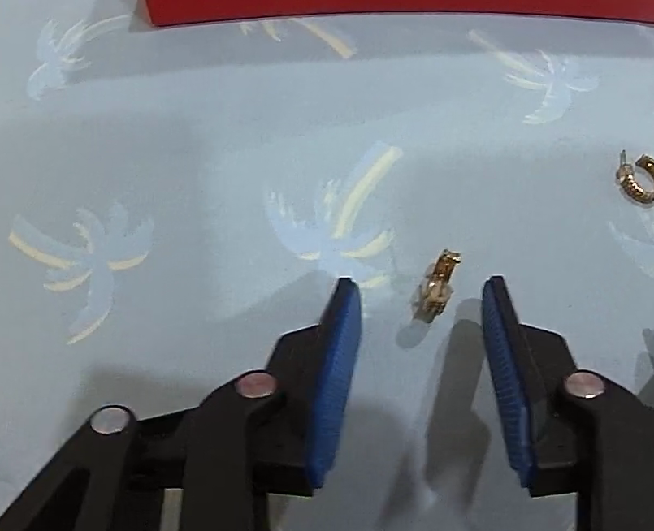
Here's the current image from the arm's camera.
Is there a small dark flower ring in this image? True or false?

False

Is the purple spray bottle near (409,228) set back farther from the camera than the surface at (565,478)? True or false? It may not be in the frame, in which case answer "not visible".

not visible

Where in the image do you see a small gold earring, and how far from the camera (in inches)? It may not be in the frame, in which case answer "not visible".

(436,295), 5 in

